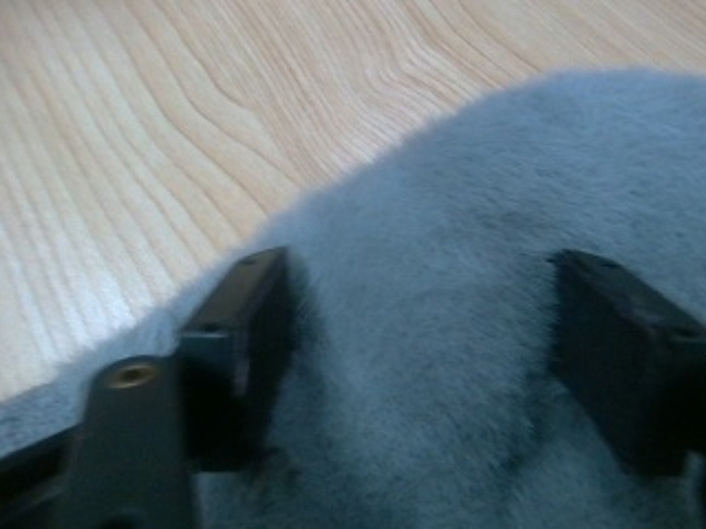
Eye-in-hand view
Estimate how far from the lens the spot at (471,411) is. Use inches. 3.4 inches
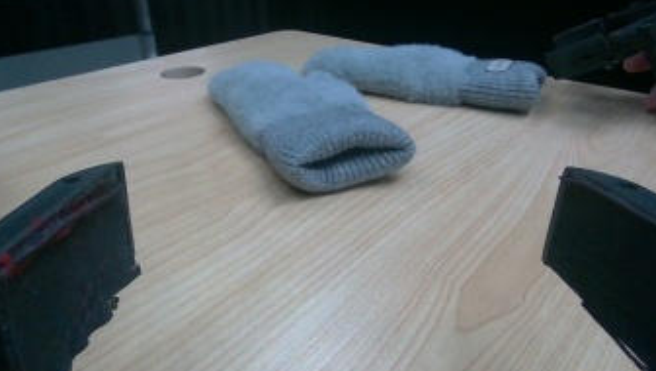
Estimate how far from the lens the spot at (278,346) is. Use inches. 6.2 inches
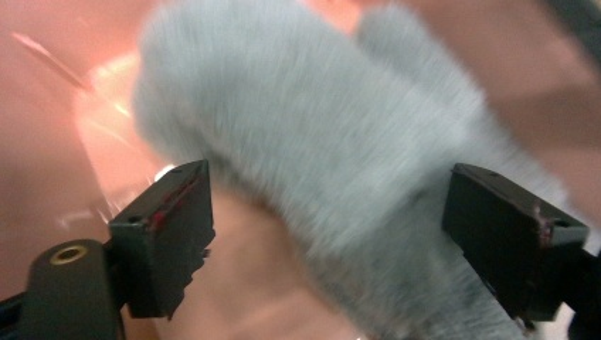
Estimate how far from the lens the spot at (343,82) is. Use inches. 4.1 inches
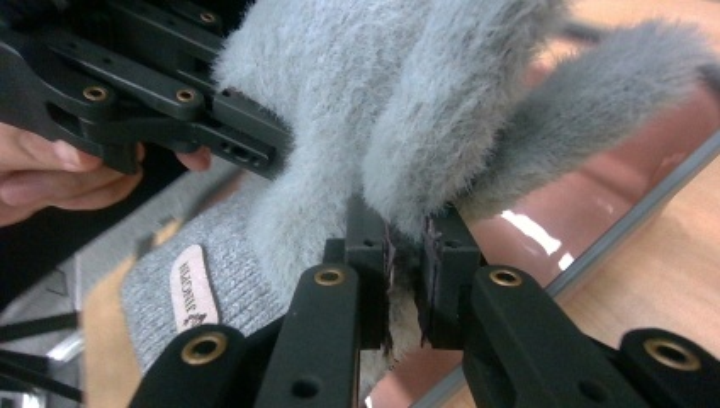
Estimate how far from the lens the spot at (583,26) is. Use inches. 12.4 inches
